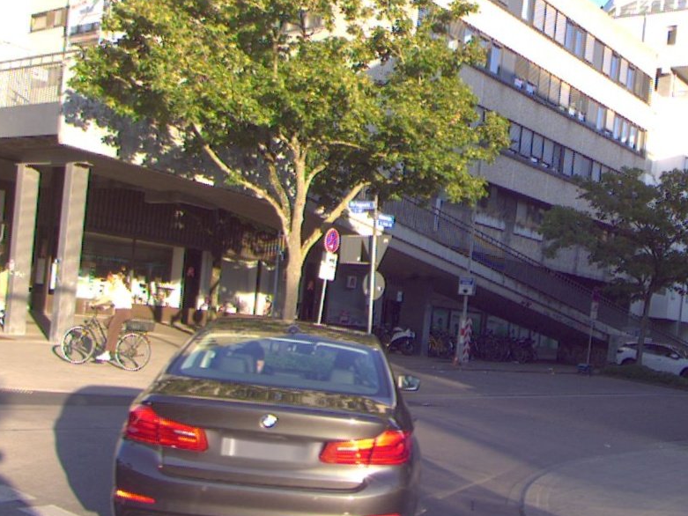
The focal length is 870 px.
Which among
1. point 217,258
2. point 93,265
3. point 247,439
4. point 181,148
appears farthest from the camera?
point 93,265

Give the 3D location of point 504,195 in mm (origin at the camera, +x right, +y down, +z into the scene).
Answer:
(8935, -3312, 47921)

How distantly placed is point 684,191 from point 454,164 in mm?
16278

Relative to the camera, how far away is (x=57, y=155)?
74.7ft

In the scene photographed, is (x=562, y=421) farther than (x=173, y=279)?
No

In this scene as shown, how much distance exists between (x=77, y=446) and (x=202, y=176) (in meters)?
15.0

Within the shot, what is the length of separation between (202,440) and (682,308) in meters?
62.2

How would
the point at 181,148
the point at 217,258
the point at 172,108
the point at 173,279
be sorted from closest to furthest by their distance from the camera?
the point at 172,108
the point at 181,148
the point at 217,258
the point at 173,279

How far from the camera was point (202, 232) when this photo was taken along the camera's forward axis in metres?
32.8

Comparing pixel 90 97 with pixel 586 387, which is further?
pixel 586 387

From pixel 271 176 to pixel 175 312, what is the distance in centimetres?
1645

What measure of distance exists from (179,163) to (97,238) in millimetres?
14320

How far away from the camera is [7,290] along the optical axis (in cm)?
2382

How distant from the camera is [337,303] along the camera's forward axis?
38.7 metres

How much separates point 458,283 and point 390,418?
24.7 meters

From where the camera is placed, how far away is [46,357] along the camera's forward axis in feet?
61.4

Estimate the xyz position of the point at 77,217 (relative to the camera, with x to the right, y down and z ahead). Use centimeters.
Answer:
(-614, -83, 2192)

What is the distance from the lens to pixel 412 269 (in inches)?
1277

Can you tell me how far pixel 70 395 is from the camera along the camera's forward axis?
46.5ft

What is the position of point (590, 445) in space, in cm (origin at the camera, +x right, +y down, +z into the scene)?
(387, 282, 1307)

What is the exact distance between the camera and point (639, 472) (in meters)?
10.4

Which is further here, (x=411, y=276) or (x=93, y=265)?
(x=93, y=265)

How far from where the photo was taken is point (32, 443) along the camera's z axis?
8.64m
